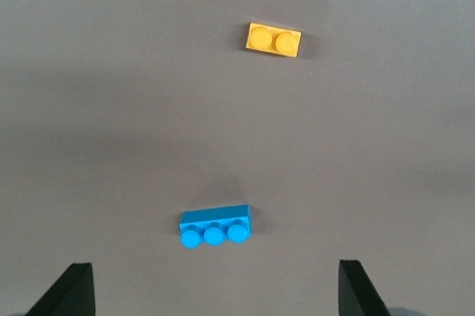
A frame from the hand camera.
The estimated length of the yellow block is 2.3 in.
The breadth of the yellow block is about 1.2 in.
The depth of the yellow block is 19.3 in.
